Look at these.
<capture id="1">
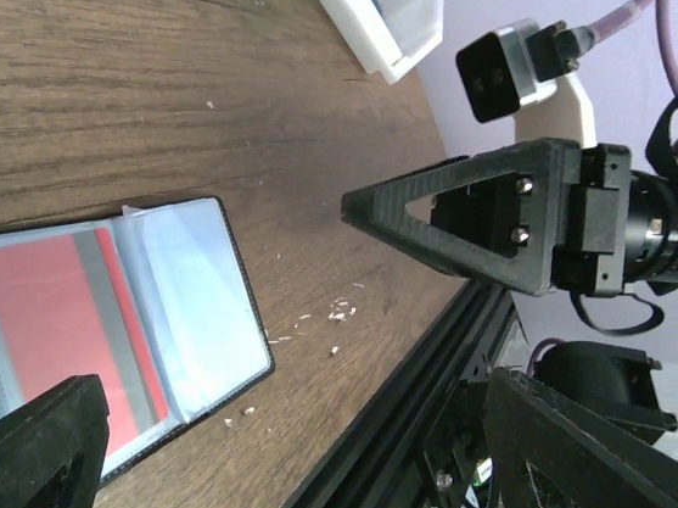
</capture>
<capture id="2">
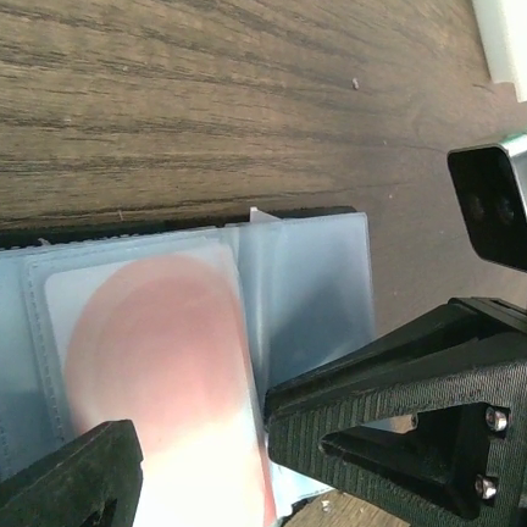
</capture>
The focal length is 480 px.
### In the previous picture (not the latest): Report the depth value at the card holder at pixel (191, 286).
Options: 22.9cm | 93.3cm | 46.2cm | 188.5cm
22.9cm

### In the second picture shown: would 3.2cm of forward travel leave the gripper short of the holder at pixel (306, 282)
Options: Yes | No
Yes

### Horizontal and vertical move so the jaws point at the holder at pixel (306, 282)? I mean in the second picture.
1.0cm to the left, 0.1cm up

